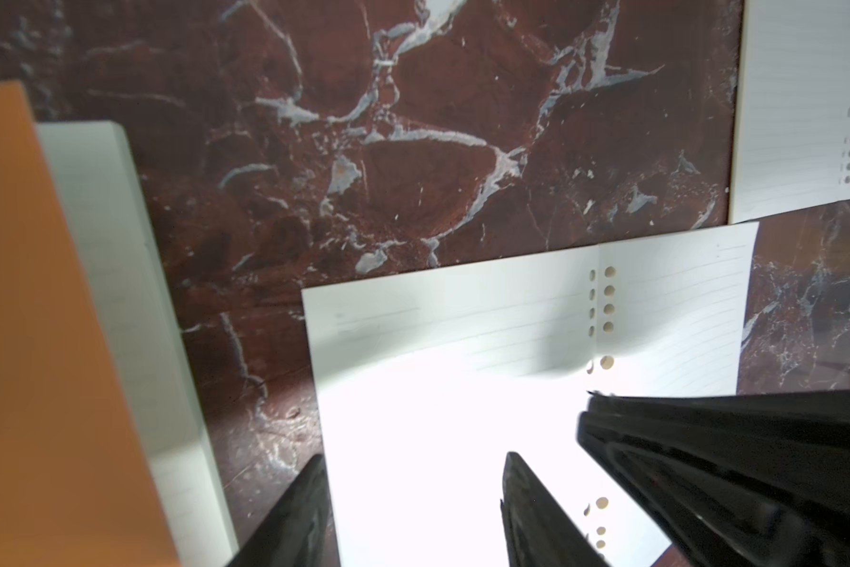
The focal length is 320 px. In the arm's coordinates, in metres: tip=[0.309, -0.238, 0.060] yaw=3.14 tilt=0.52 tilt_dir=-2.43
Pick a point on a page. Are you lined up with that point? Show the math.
Page: pixel (86, 149)
Where the gripper would land: (372, 398)
Offset right in the image ≈ -0.082 m
Offset up in the image ≈ 0.087 m
Image right, in the arm's axes = (cos(yaw), sin(yaw)) = (cos(3.14), sin(3.14)) = (-1.000, 0.002)
Image up, in the arm's axes = (-sin(yaw), cos(yaw)) = (-0.002, -1.000)
Move = offset right × image right + offset up × image up = -0.082 × (-1.000, 0.002) + 0.087 × (-0.002, -1.000) = (0.082, -0.087) m
Target = tip + move = (0.309, -0.238) + (0.082, -0.087) = (0.391, -0.325) m
Length of the move = √(0.082² + (-0.087)²) = 0.120 m
Lined up (within 0.02 m)? 0.120 ≥ 0.02, so no
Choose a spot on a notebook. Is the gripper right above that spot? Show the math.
Notebook: pixel (461, 358)
Where the gripper would land: (372, 398)
Offset right in the image ≈ 0.043 m
Offset up in the image ≈ 0.011 m
Image right, in the arm's axes = (cos(yaw), sin(yaw)) = (cos(3.14), sin(3.14)) = (-1.000, 0.002)
Image up, in the arm's axes = (-sin(yaw), cos(yaw)) = (-0.002, -1.000)
Move = offset right × image right + offset up × image up = 0.043 × (-1.000, 0.002) + 0.011 × (-0.002, -1.000) = (-0.043, -0.011) m
Target = tip + move = (0.309, -0.238) + (-0.043, -0.011) = (0.266, -0.249) m
Length of the move = √((-0.043)² + (-0.011)²) = 0.044 m
Lined up (within 0.02 m)? 0.044 ≥ 0.02, so no
